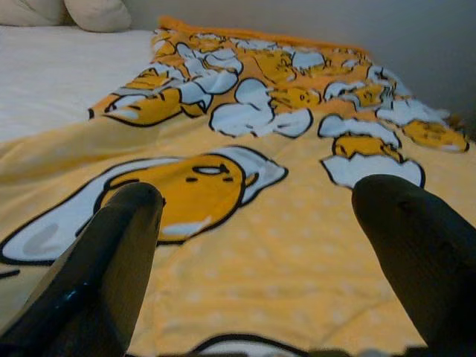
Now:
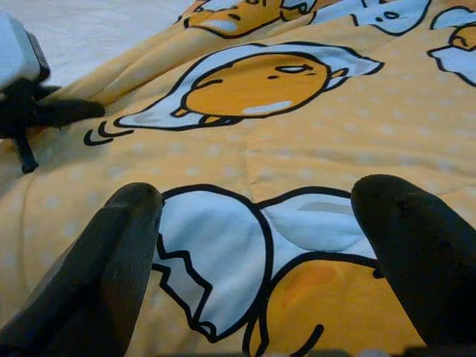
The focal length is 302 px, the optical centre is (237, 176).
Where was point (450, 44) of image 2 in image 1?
[333, 153]
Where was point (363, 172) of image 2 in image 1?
[284, 309]
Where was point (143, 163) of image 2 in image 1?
hidden
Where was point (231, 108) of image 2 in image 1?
hidden
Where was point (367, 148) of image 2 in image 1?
[283, 276]
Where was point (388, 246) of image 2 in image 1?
on the gripper
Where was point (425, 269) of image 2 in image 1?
on the gripper
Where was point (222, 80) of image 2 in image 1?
hidden
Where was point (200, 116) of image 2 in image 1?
hidden
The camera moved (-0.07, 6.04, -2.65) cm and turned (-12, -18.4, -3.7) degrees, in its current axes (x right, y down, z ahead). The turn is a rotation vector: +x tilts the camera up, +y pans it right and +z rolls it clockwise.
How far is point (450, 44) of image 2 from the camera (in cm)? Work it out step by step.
Match in image 1: (333, 153)
Lens distortion: small
Without the rotation = (333, 153) rotated by (12, 18.4, 3.7) degrees = (468, 88)
Disparity in y = 88 - 44 = 44 px
Pixels from centre = 88 - 176 = -88 px
Depth = (focal length * move down - pixels from centre * move ahead) / disparity = (302 * 6.04 - (-88) * (-2.65)) / 44 = (1824.08 - 233.2) / 44 = 1590.88 / 44 = 36.2 cm
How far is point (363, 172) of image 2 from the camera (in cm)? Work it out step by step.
Match in image 1: (284, 309)
Lens distortion: small
Without the rotation = (284, 309) rotated by (12, 18.4, 3.7) degrees = (378, 254)
Disparity in y = 254 - 172 = 82 px
Pixels from centre = 254 - 176 = 78 px
Depth = (focal length * move down - pixels from centre * move ahead) / disparity = (302 * 6.04 - 78 * (-2.65)) / 82 = (1824.08 - (-206.7)) / 82 = 2030.78 / 82 = 24.8 cm
